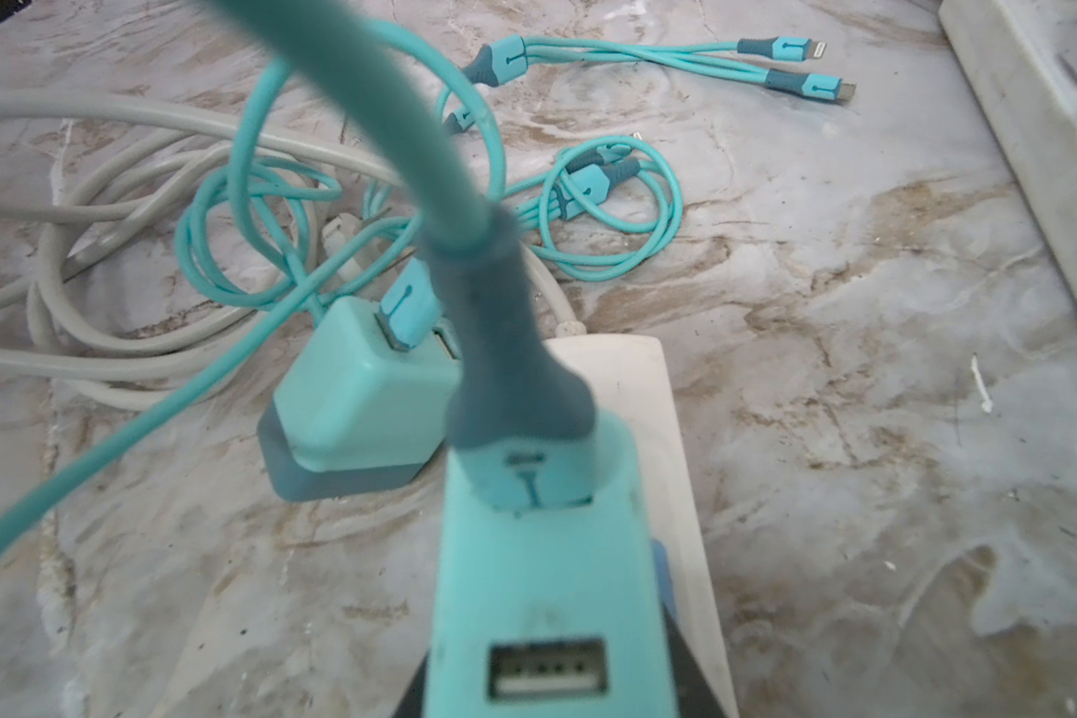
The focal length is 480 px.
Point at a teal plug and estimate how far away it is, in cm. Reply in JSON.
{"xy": [353, 421], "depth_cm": 10.9}
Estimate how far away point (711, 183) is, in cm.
20.1
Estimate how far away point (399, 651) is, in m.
0.124
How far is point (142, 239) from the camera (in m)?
0.215
